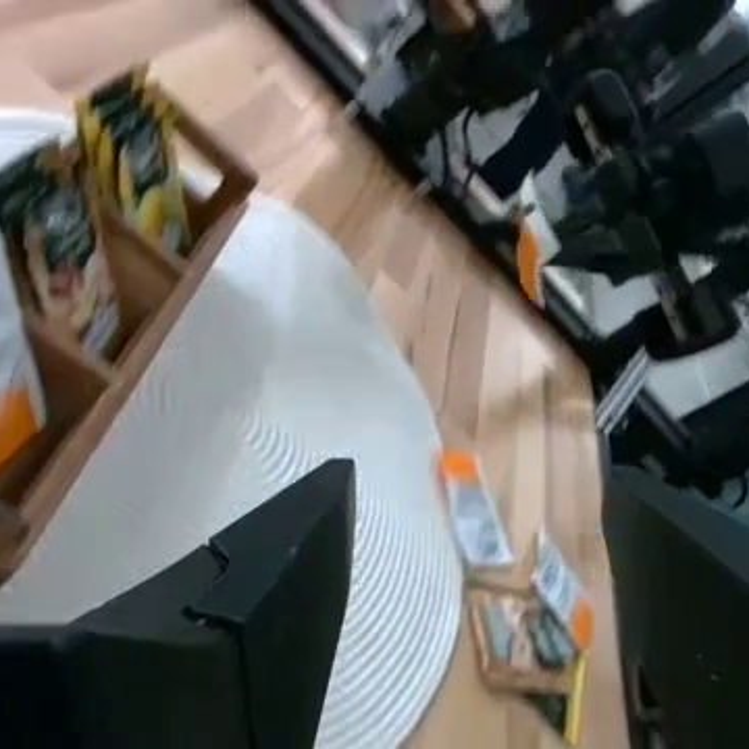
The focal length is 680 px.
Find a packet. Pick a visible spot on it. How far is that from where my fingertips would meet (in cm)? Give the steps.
Where the fingertips would meet: at (495, 497), depth ≈ 11.0 cm
Packet: at (34, 196), depth ≈ 24.8 cm
Forward = object depth - fingertip depth = 24.8 - 11.0 = 13.8 cm
Right of the fingertips ≈ -15.8 cm
Down from the fingertips ≈ -8.7 cm
Straight-line distance = √(forward² + right² + down²) = √(13.8² + (-15.8)² + (-8.7)²) = 22.7 cm
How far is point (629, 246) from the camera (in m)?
0.420
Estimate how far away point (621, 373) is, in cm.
81.4
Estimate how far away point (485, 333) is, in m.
0.655
